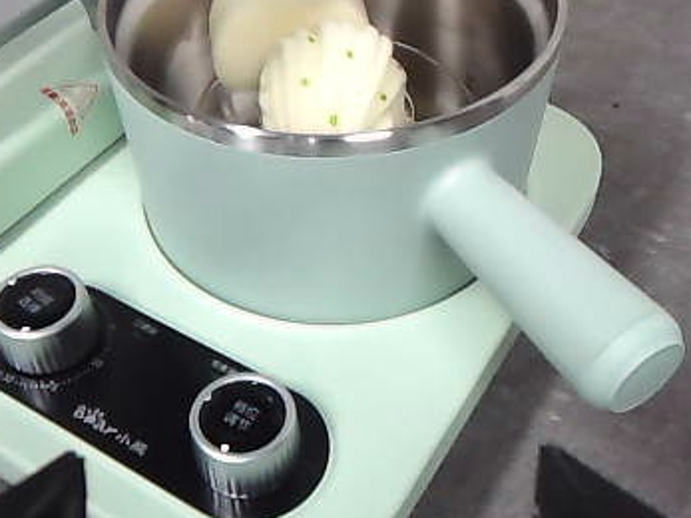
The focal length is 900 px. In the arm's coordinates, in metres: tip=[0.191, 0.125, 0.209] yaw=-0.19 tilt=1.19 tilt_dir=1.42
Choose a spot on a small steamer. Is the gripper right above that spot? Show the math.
Small steamer: at (291, 240)
Going straight down, the gripper lands: below the image
Gap right in the image ≈ -0.012 m
Gap up in the image ≈ 0.144 m
Image right, in the arm's axes = (cos(yaw), sin(yaw)) = (cos(-0.19), sin(-0.19)) = (0.982, -0.189)
Image up, in the arm's axes = (-sin(yaw), cos(yaw)) = (0.189, 0.982)
Move = gap right · image right + gap up · image up = -0.012 · (0.982, -0.189) + 0.144 · (0.189, 0.982) = (0.015, 0.144) m
Target = tip + move = (0.191, 0.125) + (0.015, 0.144) = (0.206, 0.269) m
Distance to move = √(0.015² + 0.144²) = 0.145 m
Lined up (within 0.02 m)? 0.145 ≥ 0.02, so no
